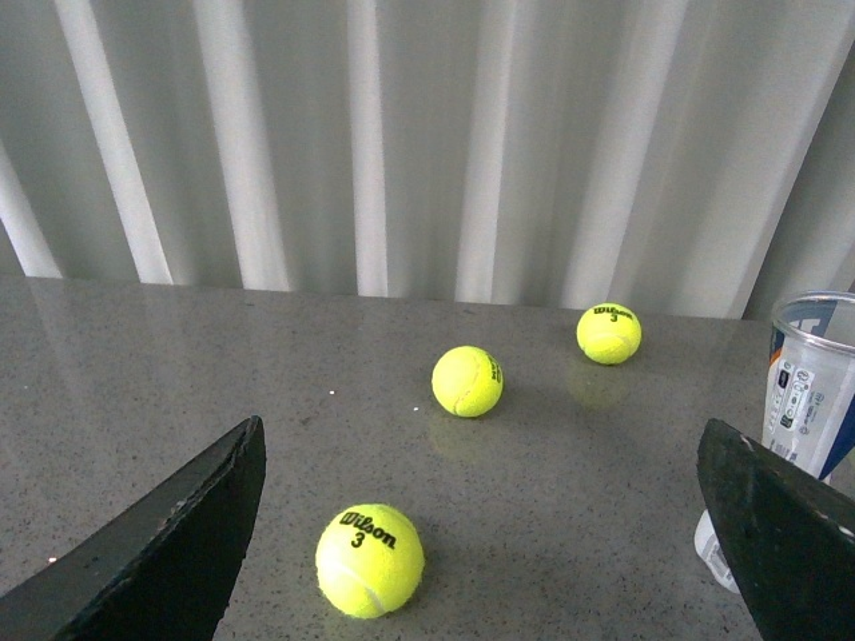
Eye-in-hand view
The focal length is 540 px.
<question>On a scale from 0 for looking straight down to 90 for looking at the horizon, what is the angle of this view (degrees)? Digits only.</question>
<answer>61</answer>
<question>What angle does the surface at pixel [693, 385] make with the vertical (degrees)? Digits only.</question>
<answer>90</answer>
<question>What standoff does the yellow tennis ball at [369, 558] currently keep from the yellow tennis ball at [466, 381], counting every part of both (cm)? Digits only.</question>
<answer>16.0</answer>
